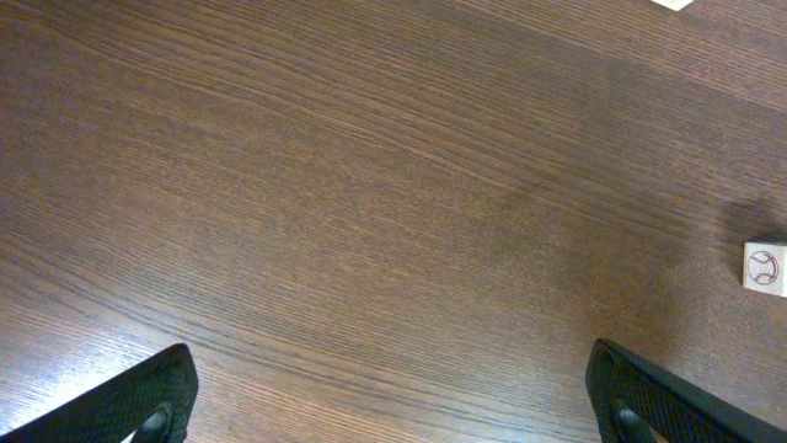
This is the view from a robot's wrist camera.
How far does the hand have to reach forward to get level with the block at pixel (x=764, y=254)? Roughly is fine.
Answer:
14 centimeters
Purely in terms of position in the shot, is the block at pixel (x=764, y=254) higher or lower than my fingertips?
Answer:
Higher
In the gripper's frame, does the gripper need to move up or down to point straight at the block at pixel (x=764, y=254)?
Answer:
Down
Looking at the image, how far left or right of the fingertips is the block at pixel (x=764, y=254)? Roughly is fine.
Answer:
Right: 23 centimeters
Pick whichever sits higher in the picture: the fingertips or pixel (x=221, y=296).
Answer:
Pixel (x=221, y=296)
